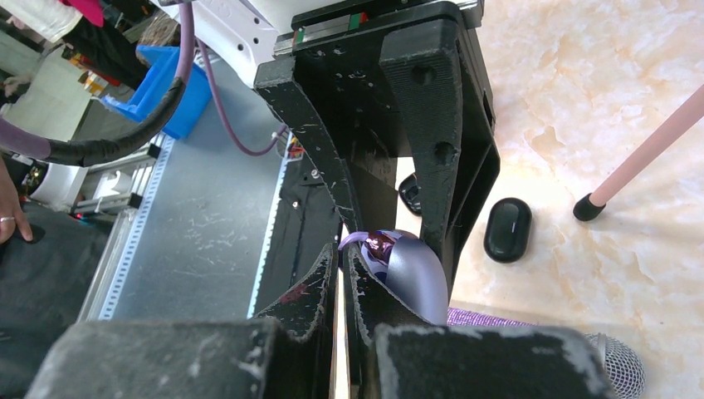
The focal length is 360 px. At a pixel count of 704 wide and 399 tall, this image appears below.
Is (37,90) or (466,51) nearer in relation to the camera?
(466,51)

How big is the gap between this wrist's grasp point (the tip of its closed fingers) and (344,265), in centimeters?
2.5

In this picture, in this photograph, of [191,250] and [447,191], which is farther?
[191,250]

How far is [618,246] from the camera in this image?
0.31m

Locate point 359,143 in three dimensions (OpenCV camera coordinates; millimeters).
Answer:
(3, -27, 166)

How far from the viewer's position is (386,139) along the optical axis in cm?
18.2

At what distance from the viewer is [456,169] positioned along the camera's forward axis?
13.3cm

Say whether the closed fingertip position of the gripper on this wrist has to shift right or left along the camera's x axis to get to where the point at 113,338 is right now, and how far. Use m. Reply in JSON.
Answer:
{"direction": "left", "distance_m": 0.018}

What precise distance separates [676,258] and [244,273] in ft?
1.60

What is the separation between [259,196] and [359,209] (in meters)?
0.44

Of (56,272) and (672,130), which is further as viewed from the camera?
(56,272)

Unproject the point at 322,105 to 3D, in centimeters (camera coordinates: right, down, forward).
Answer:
(-1.2, -3.8, 14.1)

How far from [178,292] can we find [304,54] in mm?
569

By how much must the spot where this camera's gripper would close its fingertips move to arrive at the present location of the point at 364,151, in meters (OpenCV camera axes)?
(0.010, -0.044, 0.021)

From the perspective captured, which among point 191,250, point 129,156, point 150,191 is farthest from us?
point 129,156

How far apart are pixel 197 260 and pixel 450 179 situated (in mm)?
555

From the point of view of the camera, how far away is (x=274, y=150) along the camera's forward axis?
603 millimetres

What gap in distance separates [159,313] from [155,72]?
0.54 meters

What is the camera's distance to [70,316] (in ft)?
2.56

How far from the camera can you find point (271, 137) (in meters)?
0.62

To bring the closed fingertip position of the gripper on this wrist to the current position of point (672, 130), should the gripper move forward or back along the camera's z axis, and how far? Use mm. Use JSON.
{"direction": "forward", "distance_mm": 85}

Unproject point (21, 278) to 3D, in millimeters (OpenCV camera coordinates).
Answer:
(-680, 158, 729)

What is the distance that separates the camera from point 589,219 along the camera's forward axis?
328mm

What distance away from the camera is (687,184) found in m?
0.31

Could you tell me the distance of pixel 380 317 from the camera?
3.00 inches

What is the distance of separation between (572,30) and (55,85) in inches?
202.18

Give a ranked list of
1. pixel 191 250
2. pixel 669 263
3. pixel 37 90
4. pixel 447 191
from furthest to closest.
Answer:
pixel 37 90, pixel 191 250, pixel 669 263, pixel 447 191
